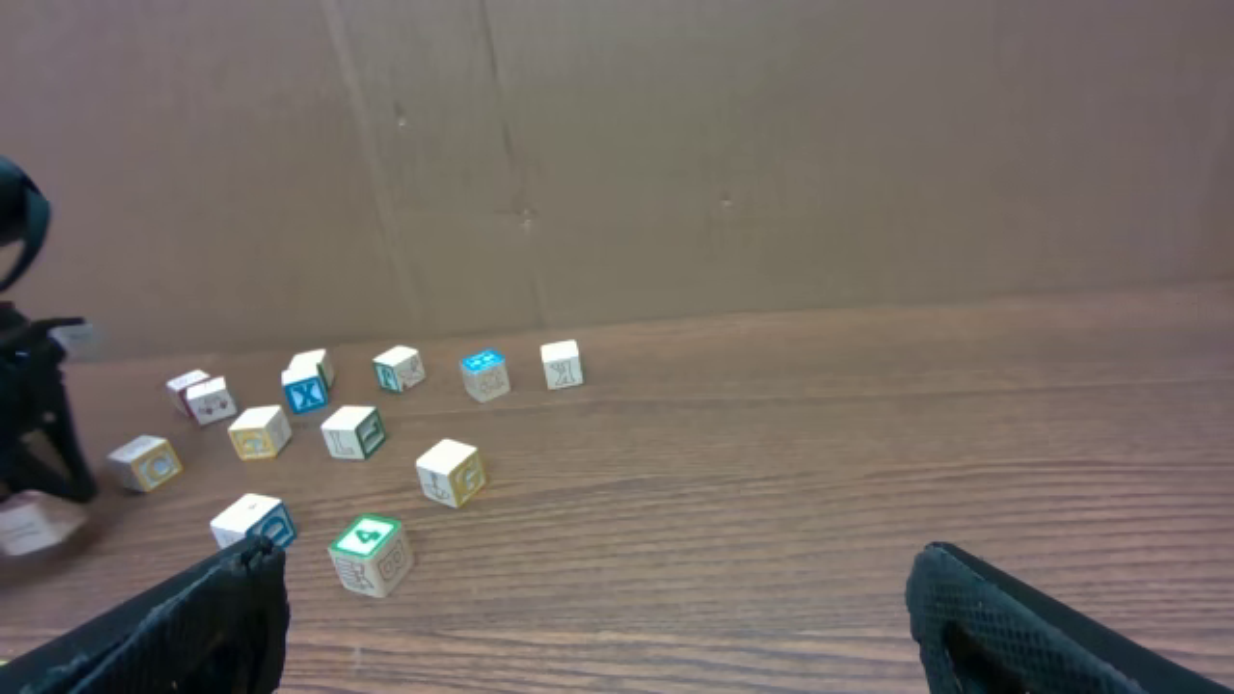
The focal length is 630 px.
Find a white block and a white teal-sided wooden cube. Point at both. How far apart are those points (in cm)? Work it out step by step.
White block: at (452, 475), depth: about 39.4 cm
White teal-sided wooden cube: at (371, 550), depth: about 33.5 cm
Offset in the image plane: about 4.0 cm
Depth offset = 39.4 - 33.5 = 5.9 cm
Distance = sqrt(offset in the image plane^2 + depth offset^2) = sqrt(4.0^2 + 5.9^2) = 7.1 cm
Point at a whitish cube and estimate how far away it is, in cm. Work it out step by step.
Position in the image: (353, 430)
Edges: (353, 405), (353, 457)
Apparent size = 457 - 405 = 52 px
Actual size: about 3.9 cm
Depth = focal length * actual size / apparent size = 630 * 3.9 / 52 = 47.2 cm
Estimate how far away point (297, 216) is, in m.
0.639
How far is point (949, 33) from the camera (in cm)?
50.3
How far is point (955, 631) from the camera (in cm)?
8.4
